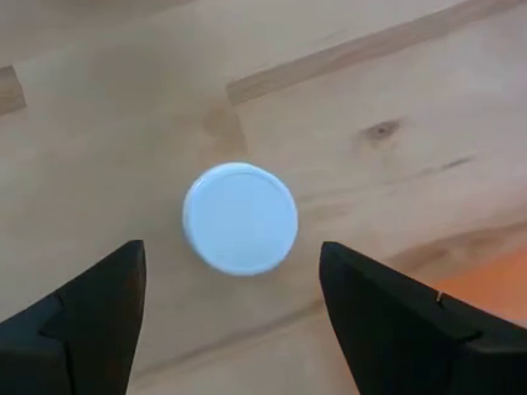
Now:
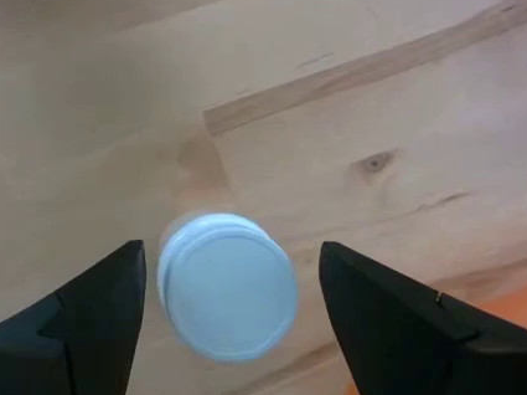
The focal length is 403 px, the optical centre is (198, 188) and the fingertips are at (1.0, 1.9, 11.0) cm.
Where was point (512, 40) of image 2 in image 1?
[519, 15]
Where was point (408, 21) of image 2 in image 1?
[416, 0]
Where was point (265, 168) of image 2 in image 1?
[281, 134]
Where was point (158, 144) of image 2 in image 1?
[185, 114]
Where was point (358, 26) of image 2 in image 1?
[369, 5]
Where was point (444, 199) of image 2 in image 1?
[449, 164]
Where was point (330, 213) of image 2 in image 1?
[340, 174]
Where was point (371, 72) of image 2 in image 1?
[380, 47]
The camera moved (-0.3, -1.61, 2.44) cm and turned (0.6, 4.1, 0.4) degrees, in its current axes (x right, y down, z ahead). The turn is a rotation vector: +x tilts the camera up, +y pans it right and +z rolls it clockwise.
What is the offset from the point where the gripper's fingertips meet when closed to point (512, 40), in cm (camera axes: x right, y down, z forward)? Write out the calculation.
In image 1: (519, 15)
Lens distortion: small
Without the rotation = (519, 15) rotated by (-0.6, -4.1, -0.4) degrees = (472, 27)
Shift in x = 472 - 512 = -40 px
Pixels from centre = 472 - 198 = 274 px
Depth = (focal length × move right - pixels from centre × move ahead) / shift = (403 × (-0.3) - 274 × 2.44) / (-40) = (-120.9 - 668.56) / (-40) = -789.46 / (-40) = 19.7 cm
Right of the camera ≈ 15.6 cm
Down from the camera ≈ -7.4 cm
From the fingertips = (right, down, depth) - fingertips = (15.6, -7.4, 19.7) - (1.0, 1.9, 11.0) = (14.6, -9.3, 8.7) cm
Would the fingertips close on that exact spot? no
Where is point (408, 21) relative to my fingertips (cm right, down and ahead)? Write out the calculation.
In image 1: (416, 0)
Lens distortion: small
Without the rotation = (416, 0) rotated by (-0.6, -4.1, -0.4) degrees = (378, 10)
Shift in x = 378 - 408 = -30 px
Pixels from centre = 378 - 198 = 180 px
Depth = (focal length × move right - pixels from centre × move ahead) / shift = (403 × (-0.3) - 180 × 2.44) / (-30) = (-120.9 - 439.2) / (-30) = -560.1 / (-30) = 18.7 cm
Right of the camera ≈ 9.9 cm
Down from the camera ≈ -7.8 cm
From the fingertips = (right, down, depth) - fingertips = (9.9, -7.8, 18.7) - (1.0, 1.9, 11.0) = (8.9, -9.7, 7.7) cm
Would the fingertips close on that exact spot? no
